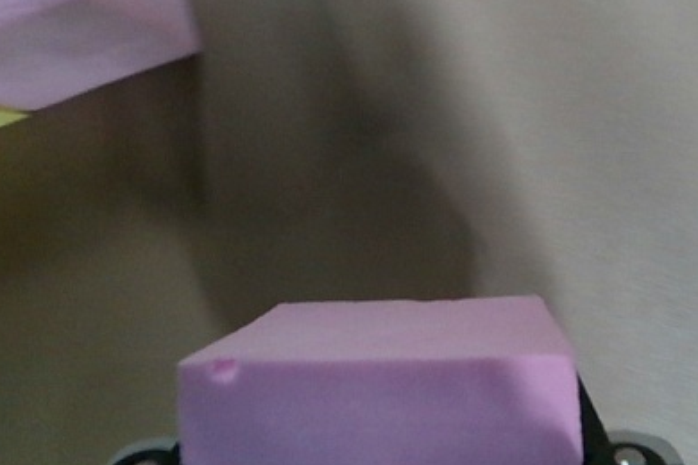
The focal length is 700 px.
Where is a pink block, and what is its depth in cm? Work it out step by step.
Location: (355, 431)
Opposite edges: (181, 429), (578, 429)
Size in the image = 578 - 181 = 397 px
Actual size ≈ 6.0 cm
Distance = focal length * actual size / size in the image = 700 * 6.0 / 397 = 10.6 cm
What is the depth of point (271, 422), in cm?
10.3
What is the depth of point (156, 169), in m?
0.216
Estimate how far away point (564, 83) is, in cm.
21.0
